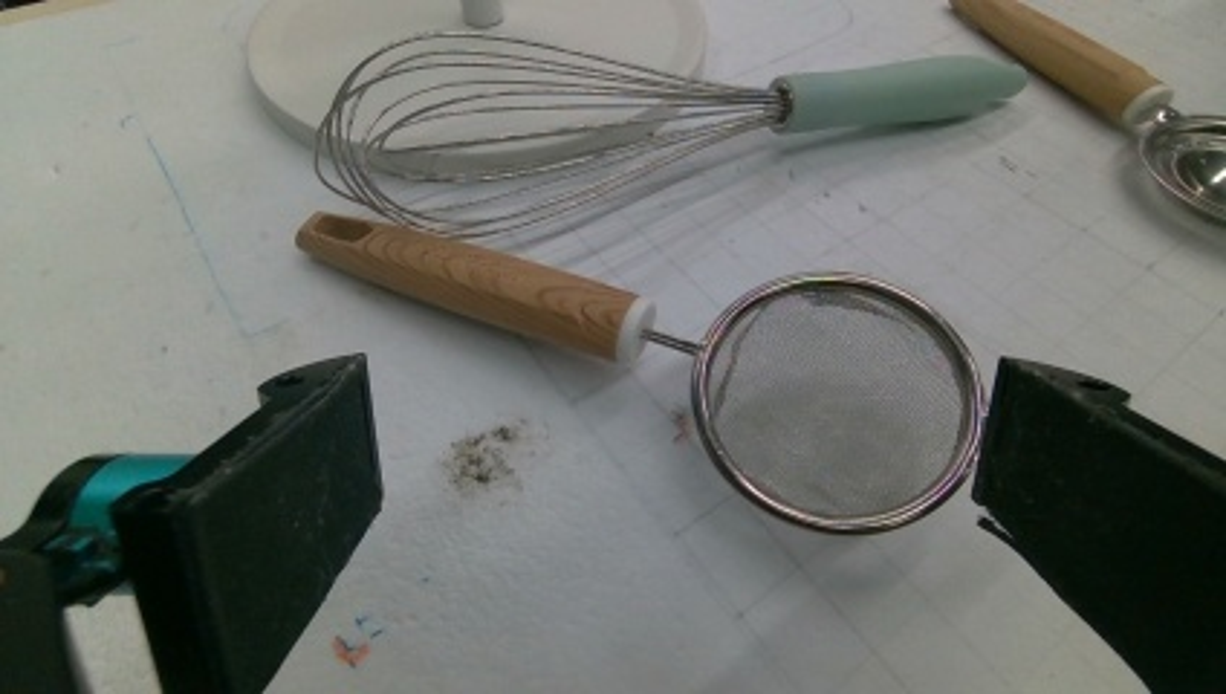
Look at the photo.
(1) Is it true that the strainer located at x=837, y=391 is anywhere but the right half of the image?
Solution: no
(2) If the aim is to nudge the wooden handle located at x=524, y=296 so it ends up further from the strainer, should the gripper contact the wooden handle on its left or right side from the camera's perspective?
Solution: right
